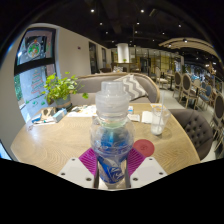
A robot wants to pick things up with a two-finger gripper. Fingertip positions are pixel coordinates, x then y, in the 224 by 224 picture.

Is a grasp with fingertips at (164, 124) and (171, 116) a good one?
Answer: No

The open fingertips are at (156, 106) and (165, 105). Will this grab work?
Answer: Yes

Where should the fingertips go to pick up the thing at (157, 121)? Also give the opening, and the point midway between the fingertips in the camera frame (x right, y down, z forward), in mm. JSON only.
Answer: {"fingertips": [[156, 105], [168, 108]], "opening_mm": 57, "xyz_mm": [212, -20, 328]}

